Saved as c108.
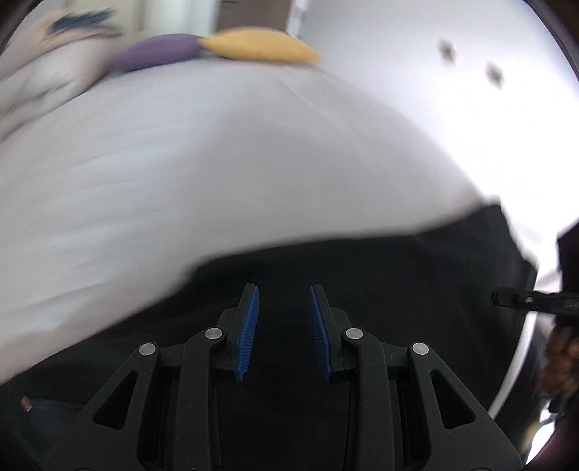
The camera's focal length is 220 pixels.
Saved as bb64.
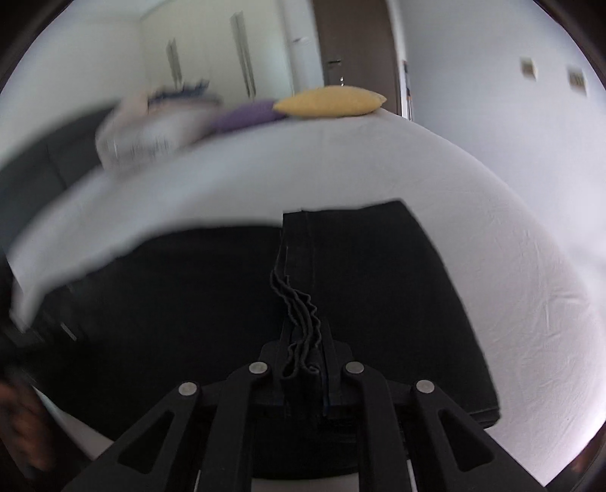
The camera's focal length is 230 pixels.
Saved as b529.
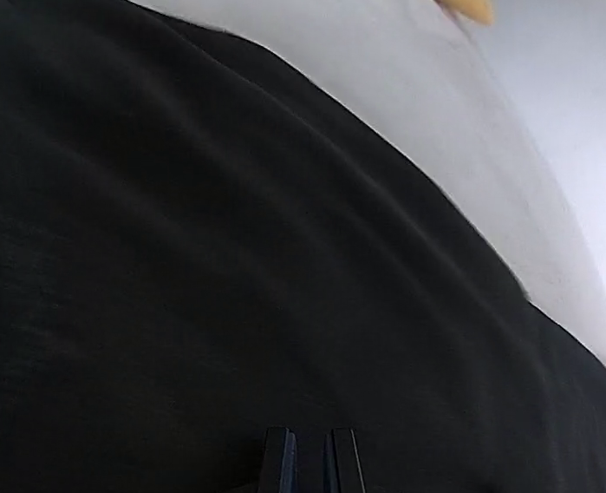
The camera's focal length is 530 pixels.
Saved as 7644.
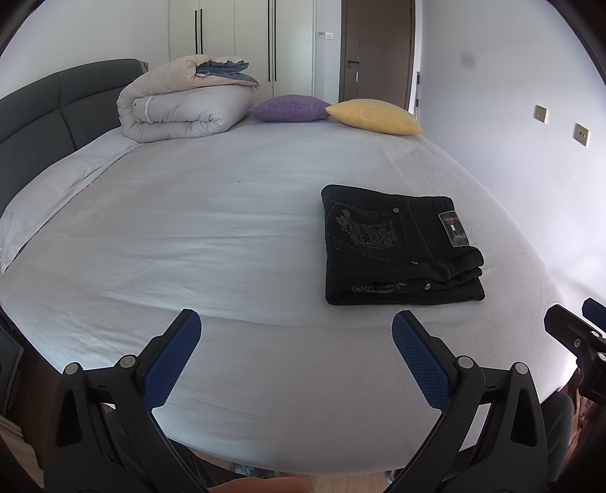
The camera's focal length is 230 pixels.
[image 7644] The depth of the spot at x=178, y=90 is 784mm.
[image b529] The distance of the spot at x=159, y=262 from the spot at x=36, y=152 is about 44mm.
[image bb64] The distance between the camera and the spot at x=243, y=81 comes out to 2174mm.
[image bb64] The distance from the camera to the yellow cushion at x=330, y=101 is 753mm.
